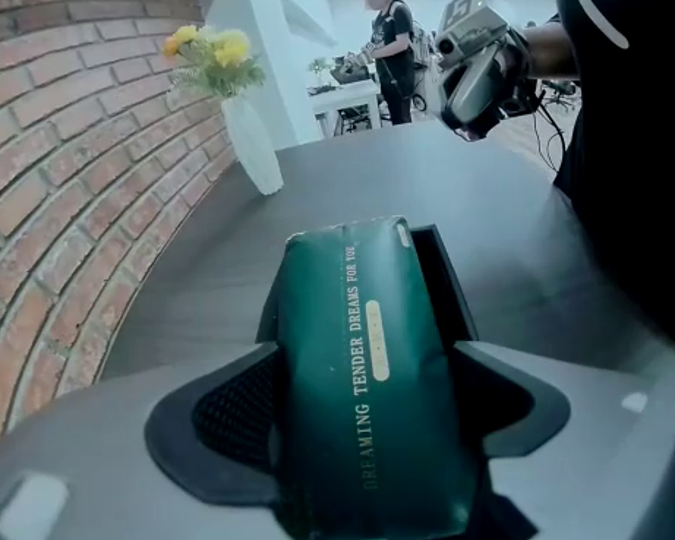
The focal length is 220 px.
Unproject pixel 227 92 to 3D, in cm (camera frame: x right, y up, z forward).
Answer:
(-20.3, 30.2, 29.9)

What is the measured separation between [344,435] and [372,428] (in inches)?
0.43

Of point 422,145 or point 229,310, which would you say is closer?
point 229,310

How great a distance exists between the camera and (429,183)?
1.145 ft

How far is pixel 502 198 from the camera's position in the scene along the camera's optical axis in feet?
0.922

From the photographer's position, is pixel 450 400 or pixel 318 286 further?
pixel 318 286

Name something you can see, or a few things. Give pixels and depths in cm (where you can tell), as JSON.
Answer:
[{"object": "container", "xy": [445, 281], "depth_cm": 13.9}, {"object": "person", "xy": [387, 25]}, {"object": "brick wall", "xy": [24, 179]}, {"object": "packet", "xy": [368, 369], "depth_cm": 8.3}]

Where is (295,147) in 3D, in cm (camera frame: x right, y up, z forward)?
(-14.2, 38.7, 63.5)

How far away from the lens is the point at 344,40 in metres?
2.589

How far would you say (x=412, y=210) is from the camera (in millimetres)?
315

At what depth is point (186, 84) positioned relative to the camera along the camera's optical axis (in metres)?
0.275

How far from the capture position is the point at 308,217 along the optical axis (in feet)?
1.203

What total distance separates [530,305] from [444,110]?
0.701 ft

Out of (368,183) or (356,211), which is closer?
(356,211)

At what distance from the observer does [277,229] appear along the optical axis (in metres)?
0.368

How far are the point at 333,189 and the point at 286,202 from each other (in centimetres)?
9.5

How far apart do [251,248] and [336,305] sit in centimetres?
29.5

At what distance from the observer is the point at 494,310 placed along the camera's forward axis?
190mm
